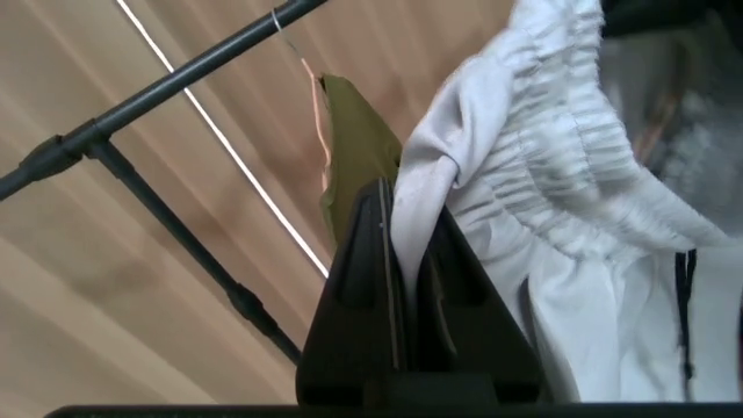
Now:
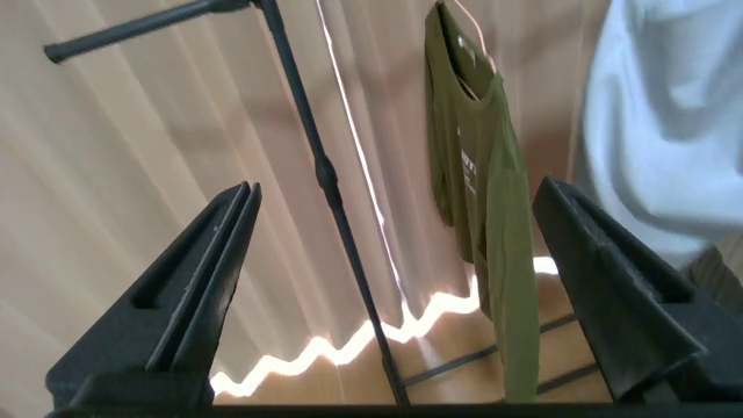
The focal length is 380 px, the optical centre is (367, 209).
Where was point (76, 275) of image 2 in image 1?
out of view
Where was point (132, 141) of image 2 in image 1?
[36, 309]
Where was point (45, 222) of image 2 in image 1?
out of view
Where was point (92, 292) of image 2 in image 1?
out of view
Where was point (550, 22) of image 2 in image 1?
[458, 53]
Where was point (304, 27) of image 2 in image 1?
[191, 137]
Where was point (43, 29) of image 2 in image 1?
out of view
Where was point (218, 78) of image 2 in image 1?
[115, 215]
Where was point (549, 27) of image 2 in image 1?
[458, 57]
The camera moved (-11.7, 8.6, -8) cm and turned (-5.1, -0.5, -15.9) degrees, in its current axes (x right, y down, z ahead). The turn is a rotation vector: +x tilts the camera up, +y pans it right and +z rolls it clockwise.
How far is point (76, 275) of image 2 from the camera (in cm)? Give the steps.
In image 1: out of view, so can't triangulate
Depth by eye ≈ 86.0 cm
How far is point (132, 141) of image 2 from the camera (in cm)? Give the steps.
In image 1: (36, 309)
Lens distortion: small
Corrected for the turn = (36, 309) rotated by (5.1, 0.5, 15.9) degrees = (35, 182)
Shift in x = 35 − 132 = -97 px
Pixels from centre = 35 − 367 = -332 px
Depth = (focal length × move right − pixels from centre × move ahead) ÷ shift = (380 × (-11.7) − (-332) × (-8)) ÷ (-97) = (-4446 − 2656) ÷ (-97) = -7102 ÷ (-97) = 73.2 cm
